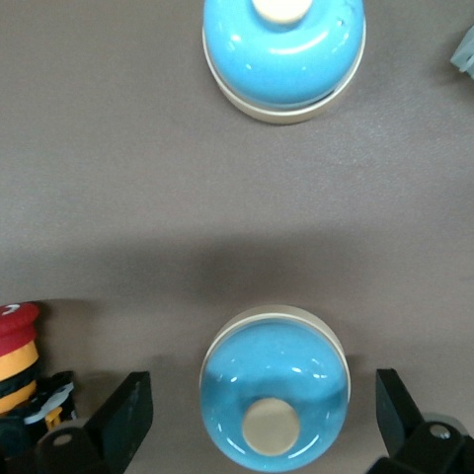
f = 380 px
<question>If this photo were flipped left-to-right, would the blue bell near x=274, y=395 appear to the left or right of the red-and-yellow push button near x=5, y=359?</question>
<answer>Left</answer>
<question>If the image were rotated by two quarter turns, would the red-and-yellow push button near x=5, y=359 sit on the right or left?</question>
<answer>Right</answer>
